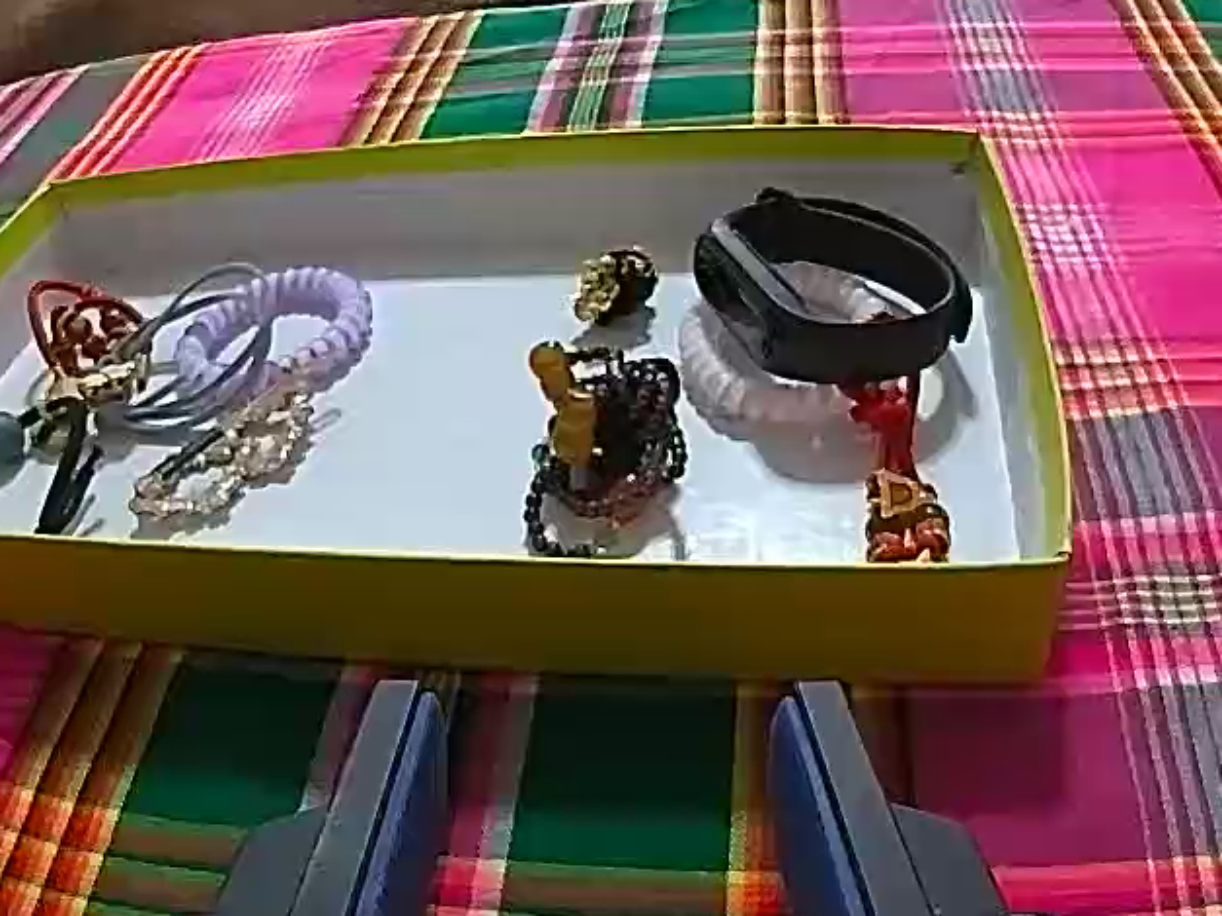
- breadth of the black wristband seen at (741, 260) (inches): 2.5
